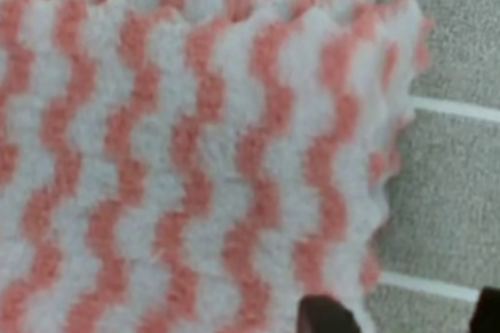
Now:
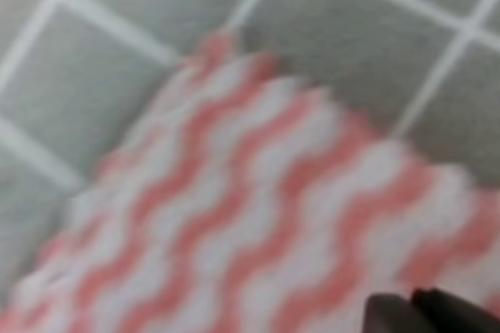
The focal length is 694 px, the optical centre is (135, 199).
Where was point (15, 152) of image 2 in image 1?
out of view
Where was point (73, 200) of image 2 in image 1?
out of view
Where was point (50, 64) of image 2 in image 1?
out of view
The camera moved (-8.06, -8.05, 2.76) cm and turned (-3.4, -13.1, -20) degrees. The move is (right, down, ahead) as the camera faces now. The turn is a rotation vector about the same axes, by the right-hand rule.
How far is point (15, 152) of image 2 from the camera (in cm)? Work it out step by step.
In image 1: out of view, so can't triangulate
Estimated depth: about 18.4 cm
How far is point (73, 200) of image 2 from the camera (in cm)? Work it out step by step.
In image 1: out of view, so can't triangulate
Estimated depth: about 17.8 cm
